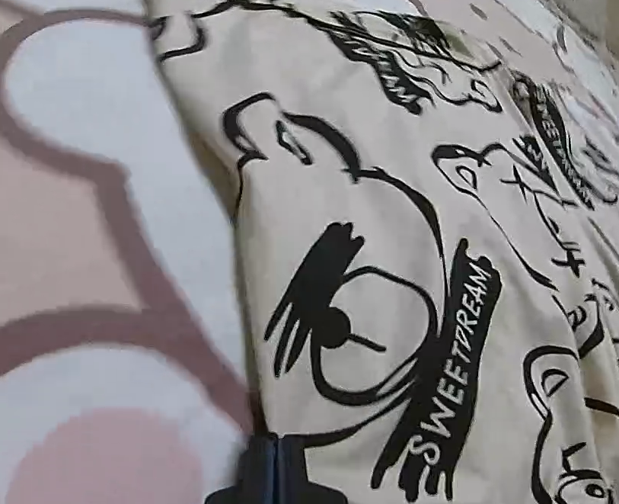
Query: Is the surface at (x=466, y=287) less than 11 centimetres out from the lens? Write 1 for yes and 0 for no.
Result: 0
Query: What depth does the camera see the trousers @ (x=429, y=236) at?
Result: The camera is separated from the trousers @ (x=429, y=236) by 18.6 centimetres.
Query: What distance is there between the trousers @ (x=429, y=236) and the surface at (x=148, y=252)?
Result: The Euclidean distance from the trousers @ (x=429, y=236) to the surface at (x=148, y=252) measures 11.0 centimetres.
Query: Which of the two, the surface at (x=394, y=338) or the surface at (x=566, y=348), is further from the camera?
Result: Between the surface at (x=394, y=338) and the surface at (x=566, y=348), the one lying at greater depth is the surface at (x=566, y=348).
